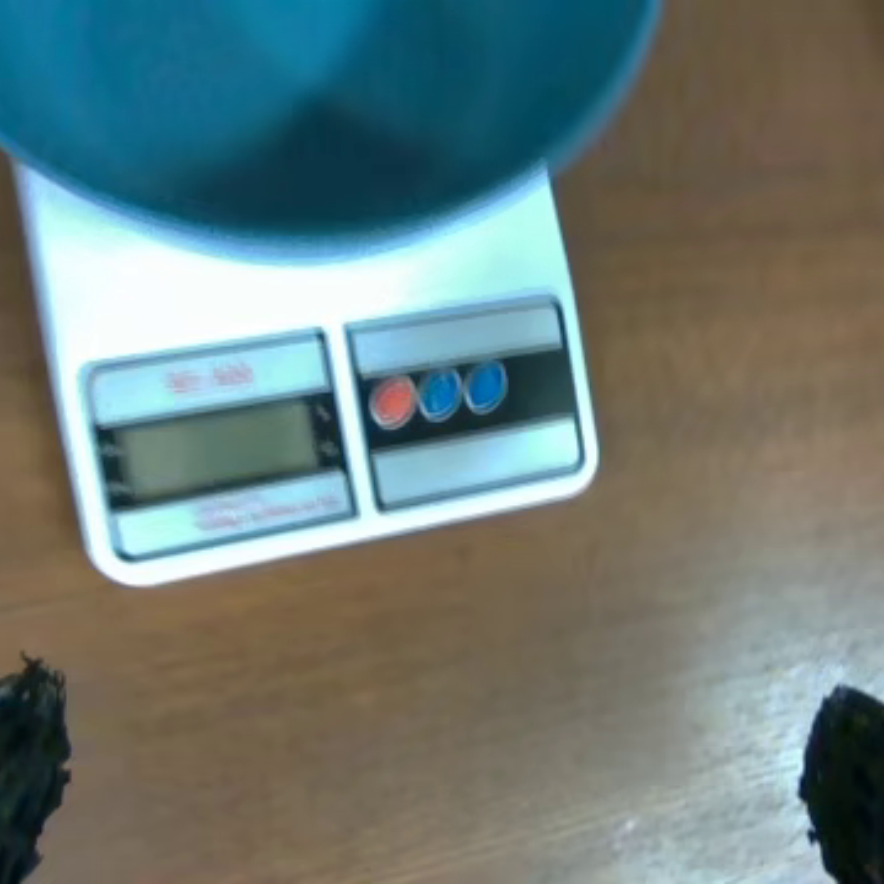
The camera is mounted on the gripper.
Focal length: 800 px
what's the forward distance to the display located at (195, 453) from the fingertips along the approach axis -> Approximately 13.0 cm.
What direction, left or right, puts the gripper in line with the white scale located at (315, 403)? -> Left, that's it.
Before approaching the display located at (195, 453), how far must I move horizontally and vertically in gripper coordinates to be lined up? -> The in-plane displacement from the gripper axis to the display located at (195, 453) amounts to 7.2 cm to the left and 2.9 cm down.
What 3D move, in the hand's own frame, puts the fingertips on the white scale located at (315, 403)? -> Go 3.9 cm to the left, 2.0 cm down and 14.3 cm forward.
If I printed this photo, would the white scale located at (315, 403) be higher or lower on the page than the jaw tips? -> The white scale located at (315, 403) is higher in the photo.
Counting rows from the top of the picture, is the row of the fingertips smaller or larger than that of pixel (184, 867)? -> The row number is smaller for the fingertips.
